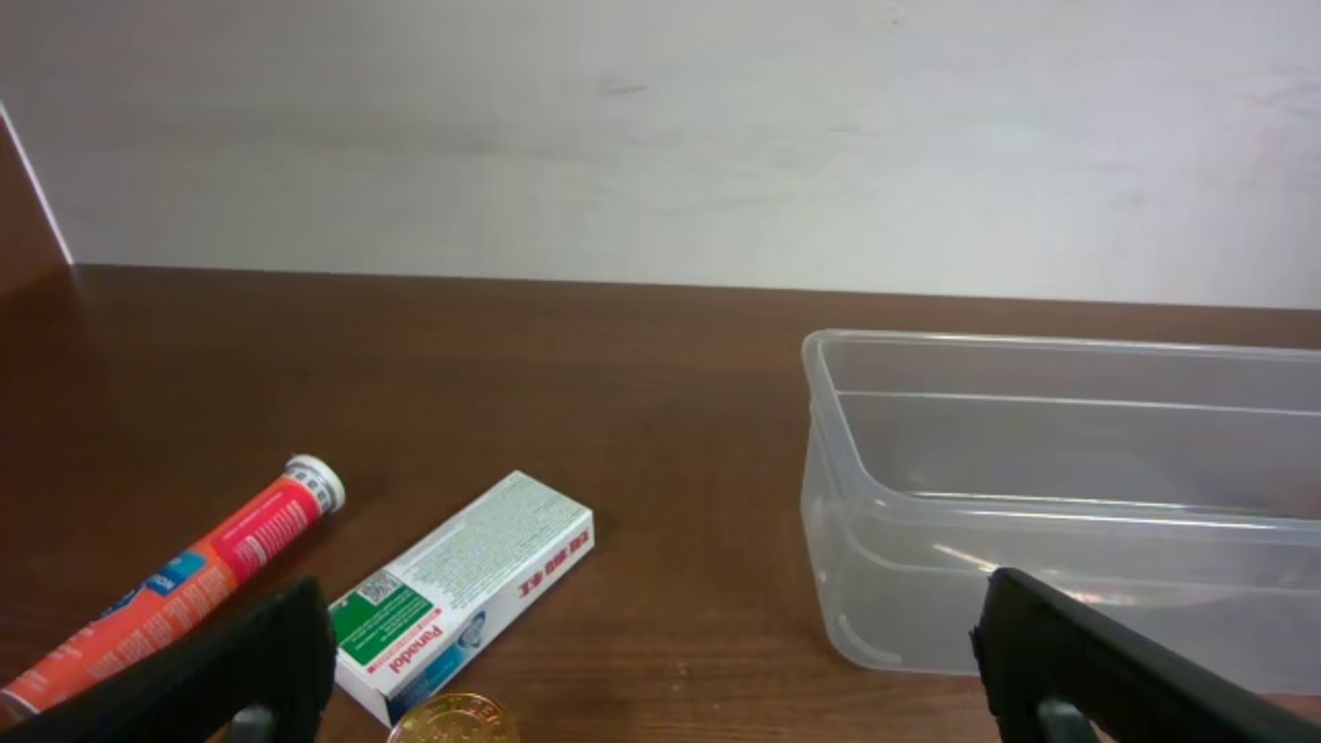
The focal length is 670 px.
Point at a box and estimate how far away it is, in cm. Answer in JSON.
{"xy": [420, 618], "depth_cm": 26.6}
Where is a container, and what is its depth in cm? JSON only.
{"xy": [1094, 463], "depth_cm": 36.5}
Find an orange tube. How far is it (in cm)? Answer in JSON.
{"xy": [168, 605], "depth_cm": 27.1}
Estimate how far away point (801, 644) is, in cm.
29.3
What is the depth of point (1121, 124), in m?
0.56
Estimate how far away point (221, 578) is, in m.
0.29
